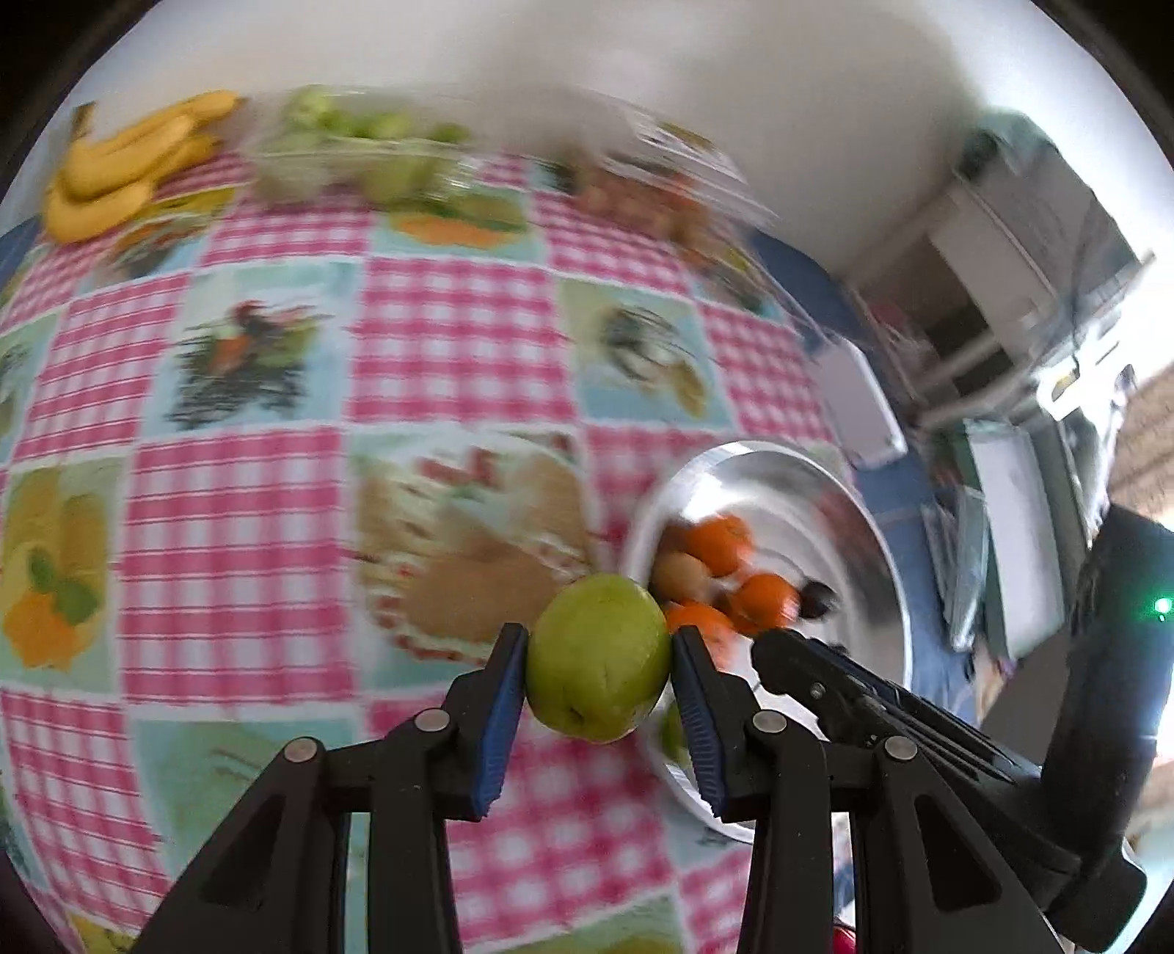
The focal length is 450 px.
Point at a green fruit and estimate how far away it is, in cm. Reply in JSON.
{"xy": [596, 657], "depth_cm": 10.5}
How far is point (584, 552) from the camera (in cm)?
22.1
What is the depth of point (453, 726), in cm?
7.5
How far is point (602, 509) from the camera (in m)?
0.23
